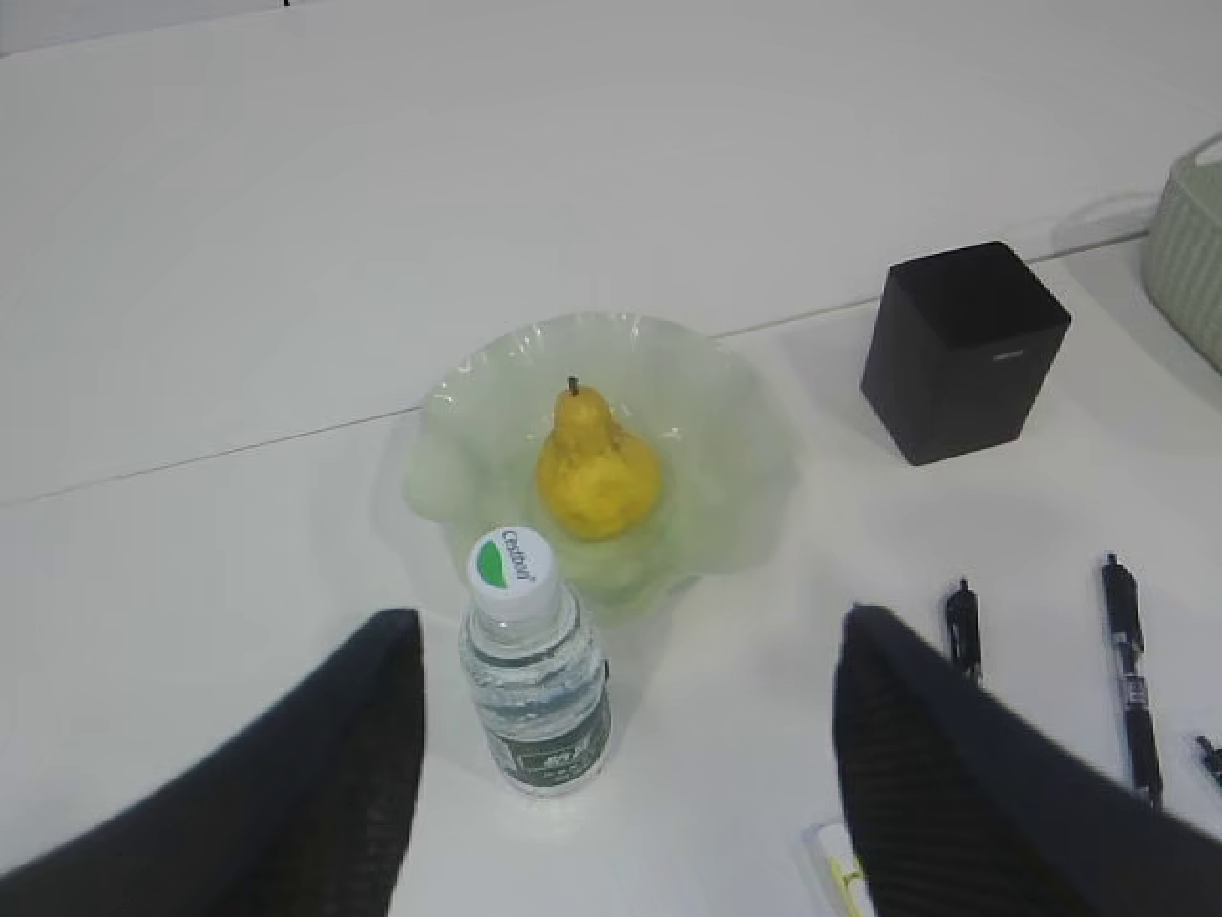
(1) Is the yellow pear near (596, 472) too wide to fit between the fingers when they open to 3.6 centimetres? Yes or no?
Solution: yes
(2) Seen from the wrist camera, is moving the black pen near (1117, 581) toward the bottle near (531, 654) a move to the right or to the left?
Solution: left
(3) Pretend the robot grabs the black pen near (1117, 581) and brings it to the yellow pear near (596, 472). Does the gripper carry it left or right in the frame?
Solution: left
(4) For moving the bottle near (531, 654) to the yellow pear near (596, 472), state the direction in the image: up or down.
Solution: up
